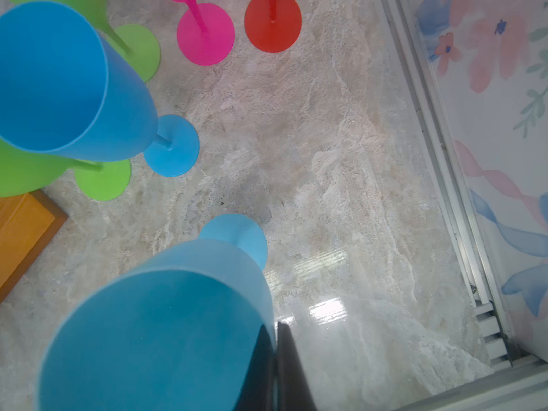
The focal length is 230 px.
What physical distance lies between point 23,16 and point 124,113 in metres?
0.07

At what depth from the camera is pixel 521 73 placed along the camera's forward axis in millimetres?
236

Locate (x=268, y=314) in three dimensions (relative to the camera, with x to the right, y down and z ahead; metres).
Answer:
(-0.002, 0.040, 0.090)

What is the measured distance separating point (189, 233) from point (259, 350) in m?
0.25

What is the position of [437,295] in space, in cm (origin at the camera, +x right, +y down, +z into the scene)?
(21.2, 10.9, 29.7)

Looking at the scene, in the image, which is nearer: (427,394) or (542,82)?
(542,82)

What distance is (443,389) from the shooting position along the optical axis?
0.30 meters

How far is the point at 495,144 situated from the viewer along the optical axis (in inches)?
11.12

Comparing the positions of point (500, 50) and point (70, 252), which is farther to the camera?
point (70, 252)

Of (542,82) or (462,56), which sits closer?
(542,82)

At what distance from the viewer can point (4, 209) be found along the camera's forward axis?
28.6 centimetres

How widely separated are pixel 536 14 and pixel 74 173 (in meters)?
0.53

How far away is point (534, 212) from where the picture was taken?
10.30 inches

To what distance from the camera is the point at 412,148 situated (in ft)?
0.97

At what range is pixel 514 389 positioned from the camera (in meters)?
0.29

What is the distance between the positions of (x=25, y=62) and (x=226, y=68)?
19.7 cm

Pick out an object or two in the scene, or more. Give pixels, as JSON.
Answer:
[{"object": "light blue wine glass", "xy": [159, 320]}]

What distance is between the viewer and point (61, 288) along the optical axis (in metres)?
0.30
